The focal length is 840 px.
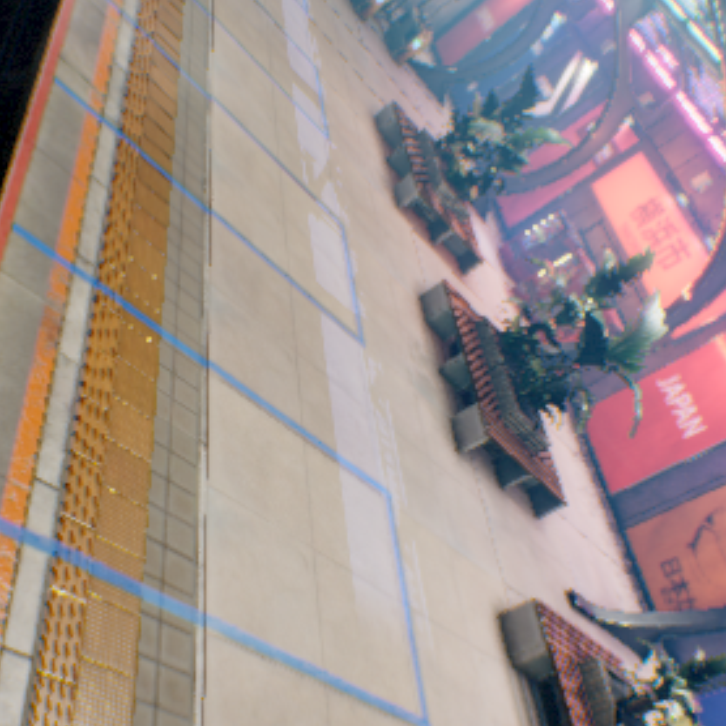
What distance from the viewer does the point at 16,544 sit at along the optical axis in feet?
17.9

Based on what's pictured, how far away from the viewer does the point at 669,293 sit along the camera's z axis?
21492mm

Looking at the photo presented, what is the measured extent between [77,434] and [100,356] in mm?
1031

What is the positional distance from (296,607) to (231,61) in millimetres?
10342

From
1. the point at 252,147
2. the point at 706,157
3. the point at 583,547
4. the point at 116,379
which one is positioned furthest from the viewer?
the point at 706,157

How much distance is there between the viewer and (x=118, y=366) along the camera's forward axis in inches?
294

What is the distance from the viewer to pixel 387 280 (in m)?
15.4

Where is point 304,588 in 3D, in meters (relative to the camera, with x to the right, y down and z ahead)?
(-0.59, 2.22, 7.93)

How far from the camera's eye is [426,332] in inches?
615

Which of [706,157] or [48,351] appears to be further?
[706,157]

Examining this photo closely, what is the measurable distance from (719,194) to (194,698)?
2057 centimetres

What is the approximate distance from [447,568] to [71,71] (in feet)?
25.1

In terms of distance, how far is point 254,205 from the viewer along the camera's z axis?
477 inches

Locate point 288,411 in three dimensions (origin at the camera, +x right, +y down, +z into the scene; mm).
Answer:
(-896, 592, 9618)

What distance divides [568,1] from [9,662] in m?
31.3

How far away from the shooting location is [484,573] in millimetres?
11818

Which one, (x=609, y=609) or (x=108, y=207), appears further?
(x=609, y=609)

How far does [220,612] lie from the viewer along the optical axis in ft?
22.1

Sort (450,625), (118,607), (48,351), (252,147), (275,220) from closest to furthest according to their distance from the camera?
(118,607)
(48,351)
(450,625)
(275,220)
(252,147)

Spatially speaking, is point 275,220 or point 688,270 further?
point 688,270

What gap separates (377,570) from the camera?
9.32m

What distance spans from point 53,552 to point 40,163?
432cm

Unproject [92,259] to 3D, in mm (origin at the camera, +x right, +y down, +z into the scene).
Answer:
(-2660, -979, 8053)
